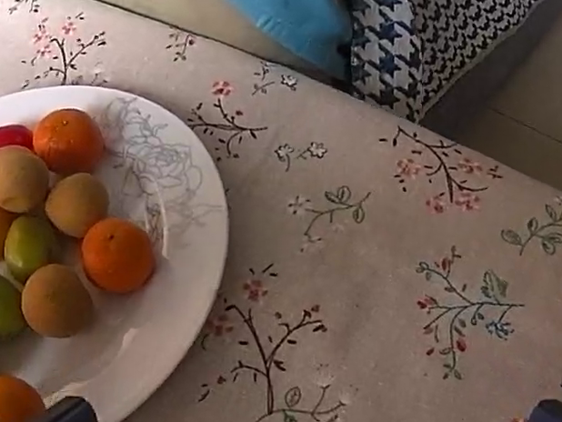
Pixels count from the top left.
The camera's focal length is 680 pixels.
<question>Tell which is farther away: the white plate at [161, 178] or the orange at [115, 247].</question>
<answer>That would be the white plate.</answer>
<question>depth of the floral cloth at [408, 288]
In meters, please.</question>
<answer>Estimated at 0.272 m.</answer>
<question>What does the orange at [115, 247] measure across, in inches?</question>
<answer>I'd say 1.1 in.</answer>
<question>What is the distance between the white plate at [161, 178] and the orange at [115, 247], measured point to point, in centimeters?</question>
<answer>roughly 5.3 cm</answer>
